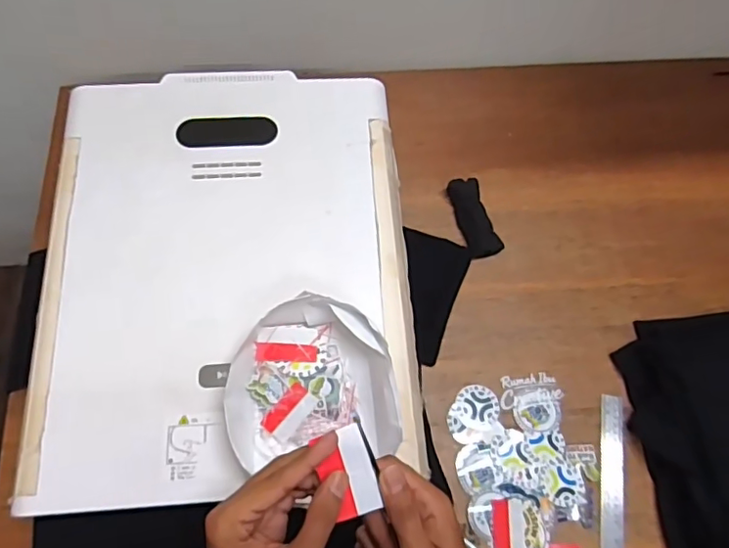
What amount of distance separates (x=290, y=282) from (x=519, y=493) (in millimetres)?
396

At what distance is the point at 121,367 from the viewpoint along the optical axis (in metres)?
0.563

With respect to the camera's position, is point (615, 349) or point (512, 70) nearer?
point (615, 349)

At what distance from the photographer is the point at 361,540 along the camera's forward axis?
412 millimetres

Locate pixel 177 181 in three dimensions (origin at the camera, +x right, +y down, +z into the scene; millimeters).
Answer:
(-225, -111, 648)

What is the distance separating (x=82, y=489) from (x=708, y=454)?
69.7 cm

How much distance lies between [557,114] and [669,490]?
0.592 meters

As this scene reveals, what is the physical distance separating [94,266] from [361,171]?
1.065ft

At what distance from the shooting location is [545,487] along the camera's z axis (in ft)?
2.294

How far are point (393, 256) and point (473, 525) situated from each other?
1.157 feet

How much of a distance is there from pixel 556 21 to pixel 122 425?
0.944 meters

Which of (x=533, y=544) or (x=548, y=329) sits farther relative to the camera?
(x=548, y=329)

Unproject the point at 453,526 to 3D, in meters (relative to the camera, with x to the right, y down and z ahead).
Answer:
(0.063, 0.179, 0.388)

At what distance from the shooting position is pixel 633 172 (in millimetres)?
869

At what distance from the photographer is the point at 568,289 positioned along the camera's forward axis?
80.4cm

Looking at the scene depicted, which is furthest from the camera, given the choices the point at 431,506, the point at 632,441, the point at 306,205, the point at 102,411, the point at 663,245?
the point at 663,245

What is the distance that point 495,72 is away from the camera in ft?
3.273

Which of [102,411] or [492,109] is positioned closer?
[102,411]

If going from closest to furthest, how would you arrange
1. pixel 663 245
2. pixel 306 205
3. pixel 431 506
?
pixel 431 506 < pixel 306 205 < pixel 663 245

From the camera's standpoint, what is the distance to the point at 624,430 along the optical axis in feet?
2.417

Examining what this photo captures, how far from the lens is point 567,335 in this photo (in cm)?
78.6

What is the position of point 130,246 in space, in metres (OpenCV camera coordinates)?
(-0.268, -0.032, 0.617)

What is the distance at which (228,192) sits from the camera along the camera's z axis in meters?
0.646
